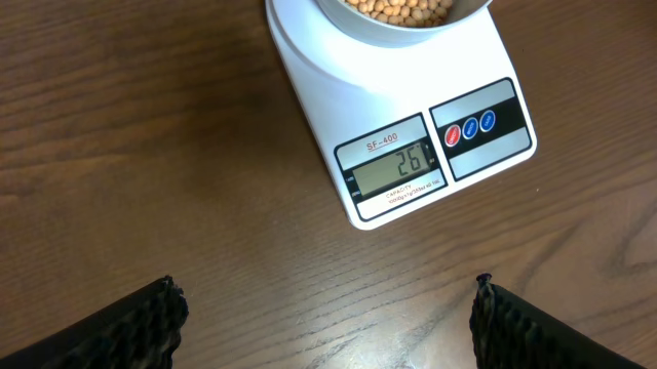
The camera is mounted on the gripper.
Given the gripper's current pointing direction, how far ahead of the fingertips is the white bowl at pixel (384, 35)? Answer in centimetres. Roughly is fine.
12 cm ahead.

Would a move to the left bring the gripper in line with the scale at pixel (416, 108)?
no

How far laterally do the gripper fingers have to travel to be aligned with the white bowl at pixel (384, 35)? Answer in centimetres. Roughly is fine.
I'd say 3 cm right.

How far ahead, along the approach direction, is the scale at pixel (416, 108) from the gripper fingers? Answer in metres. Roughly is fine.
0.16 m ahead.

